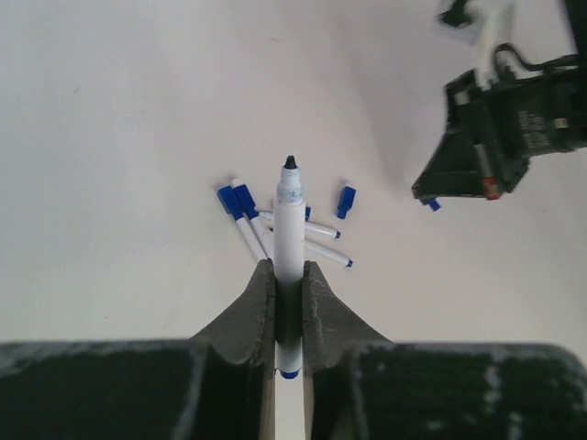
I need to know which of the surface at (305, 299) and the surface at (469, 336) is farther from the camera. The surface at (469, 336) is farther.
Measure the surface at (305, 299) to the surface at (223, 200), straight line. roughly 269 millimeters
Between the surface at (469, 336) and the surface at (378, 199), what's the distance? That's roughly 171 millimeters.
